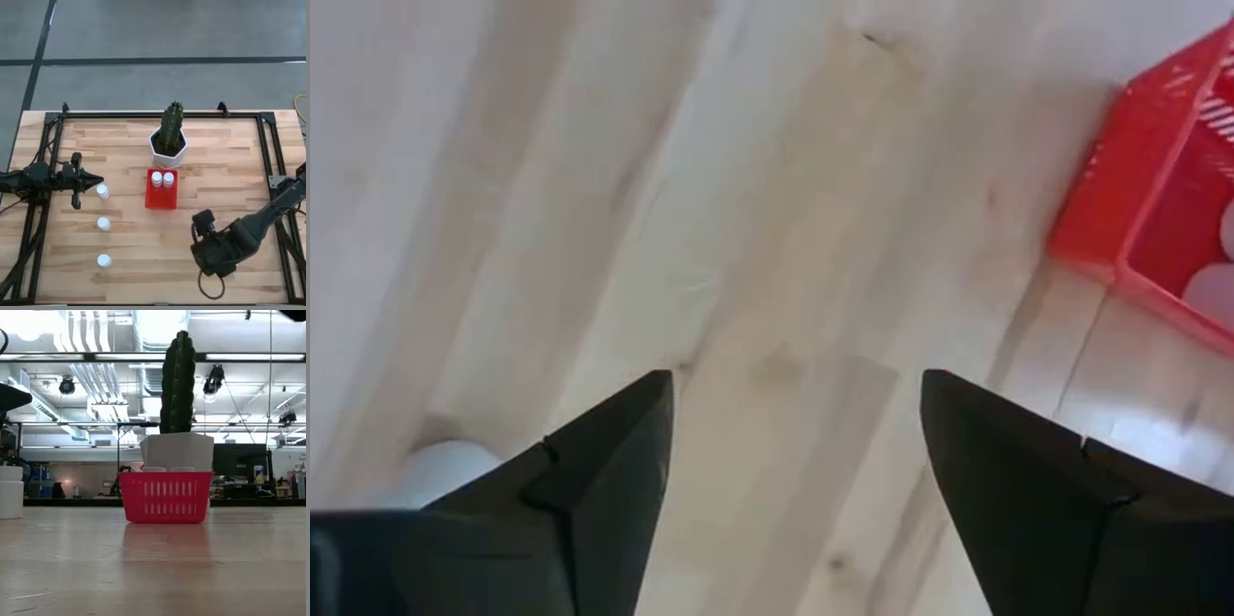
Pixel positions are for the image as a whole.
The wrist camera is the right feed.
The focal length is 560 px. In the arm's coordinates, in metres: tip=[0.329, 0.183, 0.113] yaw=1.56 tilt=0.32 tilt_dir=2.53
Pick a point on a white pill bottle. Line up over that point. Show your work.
White pill bottle: at (446, 471)
Where the gripper would land: (731, 321)
Offset right in the picture: about -0.103 m
Offset up in the picture: about -0.048 m
Picture right, in the arm's axes = (cos(yaw), sin(yaw)) = (cos(1.56), sin(1.56)) = (0.011, 1.000)
Picture up, in the arm's axes = (-sin(yaw), cos(yaw)) = (-1.000, 0.011)
Move = offset right * picture right + offset up * picture up = -0.103 * (0.011, 1.000) + (-0.048) * (-1.000, 0.011) = (0.047, -0.104) m
Target = tip + move = (0.329, 0.183) + (0.047, -0.104) = (0.376, 0.079) m
Distance to move = sqrt(0.047^2 + (-0.104)^2) = 0.114 m
Lined up before moving (within 0.02 m)? 0.114 >= 0.02, so no
